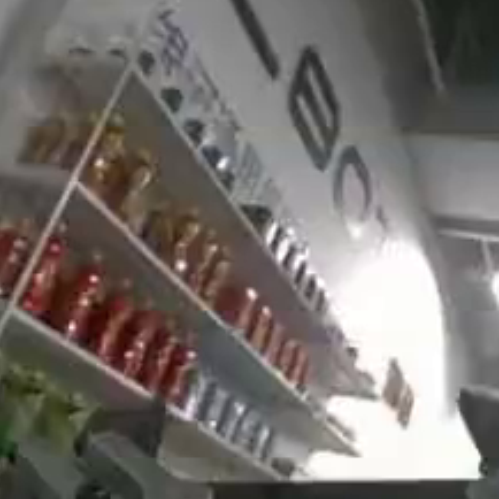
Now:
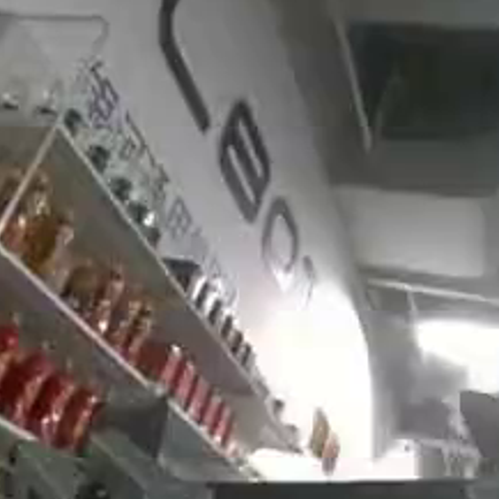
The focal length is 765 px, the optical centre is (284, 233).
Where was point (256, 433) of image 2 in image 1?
[331, 379]
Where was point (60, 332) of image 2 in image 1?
[141, 272]
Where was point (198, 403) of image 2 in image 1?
[274, 347]
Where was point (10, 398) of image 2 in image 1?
[95, 335]
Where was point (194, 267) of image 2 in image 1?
[266, 214]
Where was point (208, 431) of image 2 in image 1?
[284, 375]
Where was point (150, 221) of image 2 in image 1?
[224, 165]
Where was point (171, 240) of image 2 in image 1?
[243, 187]
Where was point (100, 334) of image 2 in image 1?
[178, 276]
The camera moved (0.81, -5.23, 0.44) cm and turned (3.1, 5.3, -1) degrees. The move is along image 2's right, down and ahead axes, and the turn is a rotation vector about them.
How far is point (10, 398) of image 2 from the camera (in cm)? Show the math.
In image 1: (95, 335)
Lens distortion: small
Corrected for the turn = (95, 335) rotated by (-3.1, -5.3, 1) degrees = (14, 377)
Shift in y = 377 - 398 = -21 px
Pixels from centre = 377 - 233 = 144 px
Depth = (focal length · move down - pixels from centre · move ahead) / shift = (765 · (-5.23) - 144 · 0.44) / (-21) = (-4000.95 - 63.36) / (-21) = -4064.31 / (-21) = 193.5 cm
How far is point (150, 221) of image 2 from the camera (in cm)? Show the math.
In image 1: (224, 165)
Lens distortion: small
Corrected for the turn = (224, 165) rotated by (-3.1, -5.3, 1) degrees = (153, 204)
Shift in y = 204 - 221 = -17 px
Pixels from centre = 204 - 233 = -29 px
Depth = (focal length · move down - pixels from centre · move ahead) / shift = (765 · (-5.23) - (-29) · 0.44) / (-17) = (-4000.95 - (-12.76)) / (-17) = -3988.19 / (-17) = 234.6 cm
